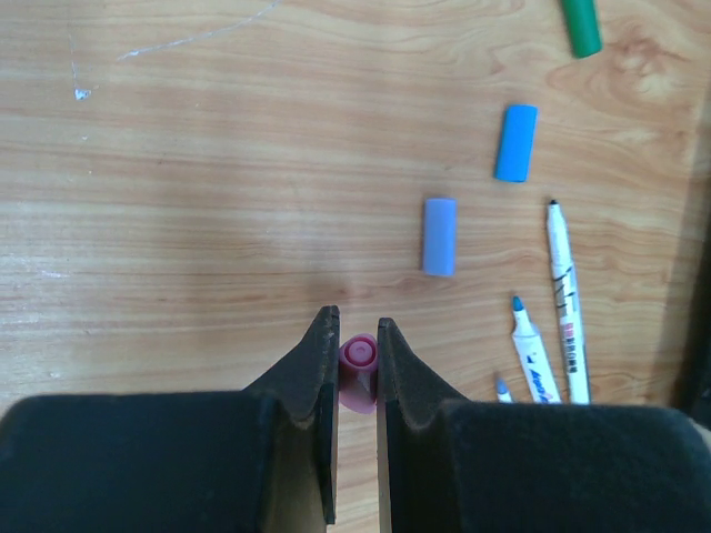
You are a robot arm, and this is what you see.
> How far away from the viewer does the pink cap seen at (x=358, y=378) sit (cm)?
12.2 cm
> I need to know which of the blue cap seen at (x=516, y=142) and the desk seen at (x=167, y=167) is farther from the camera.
the blue cap
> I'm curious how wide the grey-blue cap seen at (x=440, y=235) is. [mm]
13 mm
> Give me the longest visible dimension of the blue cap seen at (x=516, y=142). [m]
0.031 m
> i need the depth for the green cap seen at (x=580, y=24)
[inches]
7.1 in
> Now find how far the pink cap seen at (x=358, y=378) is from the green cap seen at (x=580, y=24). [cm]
17.4 cm
